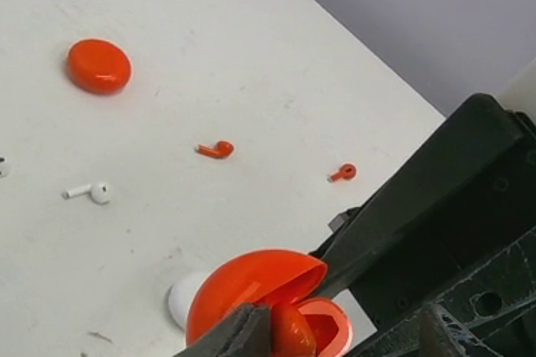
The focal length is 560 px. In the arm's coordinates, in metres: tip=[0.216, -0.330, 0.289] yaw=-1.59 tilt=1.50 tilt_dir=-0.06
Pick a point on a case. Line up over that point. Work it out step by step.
Case: pixel (239, 286)
Going straight down, the gripper lands at: (314, 339)
Offset right in the picture ≈ -0.025 m
Offset up in the picture ≈ 0.009 m
Picture right, in the arm's axes = (cos(yaw), sin(yaw)) = (cos(-1.59), sin(-1.59)) = (-0.019, -1.000)
Picture up, in the arm's axes = (-sin(yaw), cos(yaw)) = (1.000, -0.019)
Move = offset right * picture right + offset up * picture up = -0.025 * (-0.019, -1.000) + 0.009 * (1.000, -0.019) = (0.009, 0.025) m
Target = tip + move = (0.216, -0.330) + (0.009, 0.025) = (0.225, -0.305) m
Length of the move = sqrt(0.009^2 + 0.025^2) = 0.027 m
Lined up before the move (within 0.02 m)? 0.027 >= 0.02, so no
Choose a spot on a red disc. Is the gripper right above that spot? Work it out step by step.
Red disc: pixel (99, 64)
Going straight down, the gripper lands at: (314, 339)
Offset right in the picture ≈ -0.100 m
Offset up in the picture ≈ 0.308 m
Picture right, in the arm's axes = (cos(yaw), sin(yaw)) = (cos(-1.59), sin(-1.59)) = (-0.019, -1.000)
Picture up, in the arm's axes = (-sin(yaw), cos(yaw)) = (1.000, -0.019)
Move = offset right * picture right + offset up * picture up = -0.100 * (-0.019, -1.000) + 0.308 * (1.000, -0.019) = (0.310, 0.094) m
Target = tip + move = (0.216, -0.330) + (0.310, 0.094) = (0.526, -0.236) m
Length of the move = sqrt(0.310^2 + 0.094^2) = 0.324 m
Lined up (within 0.02 m)? 0.324 >= 0.02, so no
